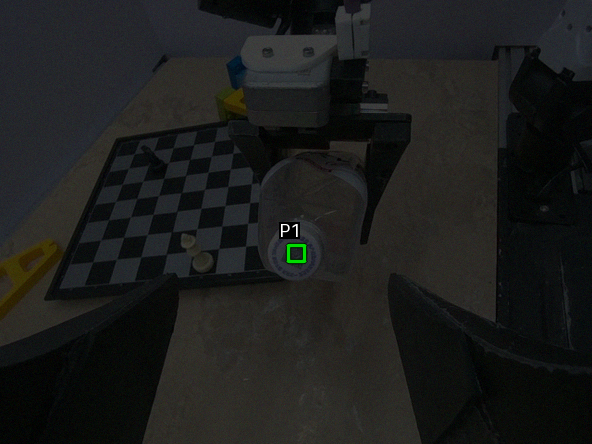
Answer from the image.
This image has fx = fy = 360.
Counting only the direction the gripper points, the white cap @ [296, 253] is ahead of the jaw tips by 35 millimeters.
